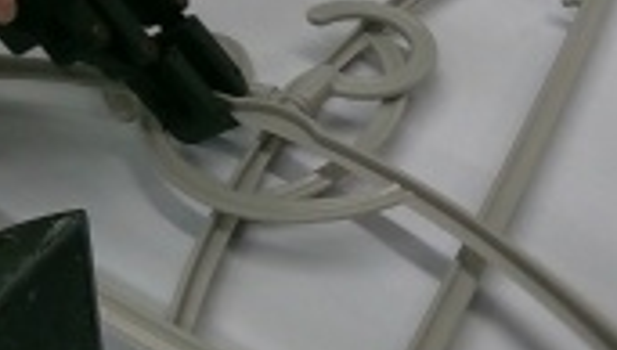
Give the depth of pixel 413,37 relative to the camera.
about 0.341 metres
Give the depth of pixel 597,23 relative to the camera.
about 0.344 metres
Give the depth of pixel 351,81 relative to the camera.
about 0.332 metres
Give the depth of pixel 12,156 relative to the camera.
about 0.323 metres
